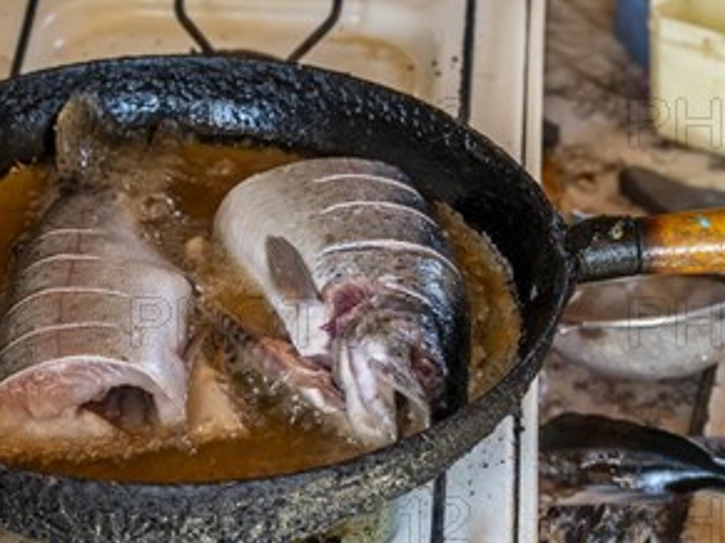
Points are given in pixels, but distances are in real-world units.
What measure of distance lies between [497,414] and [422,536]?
0.16 meters

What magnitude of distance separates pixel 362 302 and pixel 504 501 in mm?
183

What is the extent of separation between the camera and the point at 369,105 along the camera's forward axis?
4.23 ft

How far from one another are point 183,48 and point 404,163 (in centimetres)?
36

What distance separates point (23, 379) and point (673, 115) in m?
0.81

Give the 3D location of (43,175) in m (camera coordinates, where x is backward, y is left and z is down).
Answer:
(-1.32, 0.24, -0.07)

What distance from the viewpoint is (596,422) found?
4.35ft

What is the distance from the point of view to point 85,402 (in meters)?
1.09

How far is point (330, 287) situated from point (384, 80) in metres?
0.45

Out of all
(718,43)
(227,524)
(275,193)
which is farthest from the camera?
(718,43)

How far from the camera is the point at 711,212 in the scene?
1159 millimetres

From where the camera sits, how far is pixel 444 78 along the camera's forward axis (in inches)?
59.4

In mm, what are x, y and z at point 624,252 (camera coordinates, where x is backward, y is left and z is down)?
(-1136, -168, -12)

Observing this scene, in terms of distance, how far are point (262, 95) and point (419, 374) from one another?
0.33m

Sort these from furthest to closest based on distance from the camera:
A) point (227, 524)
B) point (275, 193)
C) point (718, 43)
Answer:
point (718, 43), point (275, 193), point (227, 524)

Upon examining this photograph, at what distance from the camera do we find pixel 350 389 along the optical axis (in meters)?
1.08

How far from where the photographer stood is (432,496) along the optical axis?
3.84 ft

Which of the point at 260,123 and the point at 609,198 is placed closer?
the point at 260,123

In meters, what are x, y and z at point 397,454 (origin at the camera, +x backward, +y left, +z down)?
(-0.99, -0.02, 0.10)

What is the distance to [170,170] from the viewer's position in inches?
51.7

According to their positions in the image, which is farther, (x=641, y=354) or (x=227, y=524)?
(x=641, y=354)

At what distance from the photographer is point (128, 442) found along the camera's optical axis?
1098mm
